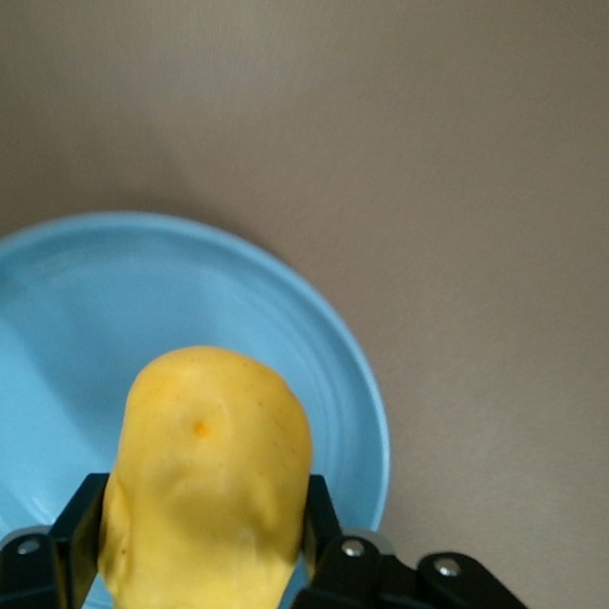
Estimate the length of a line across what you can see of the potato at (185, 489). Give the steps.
Real size ~ 5.2 cm
Edge pixels: (110, 479), (303, 505)
Size in pixels = sqrt((303 - 110)**2 + (505 - 479)**2) = 195 px
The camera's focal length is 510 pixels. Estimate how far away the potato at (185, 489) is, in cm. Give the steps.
Distance = focal length * real size / size in pixels = 510 * 5.2 / 195 = 13.6 cm
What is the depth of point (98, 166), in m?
0.20
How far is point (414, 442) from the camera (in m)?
0.22
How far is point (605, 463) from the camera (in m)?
0.23
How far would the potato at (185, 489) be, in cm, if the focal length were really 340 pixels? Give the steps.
Distance = focal length * real size / size in pixels = 340 * 5.2 / 195 = 9.1 cm
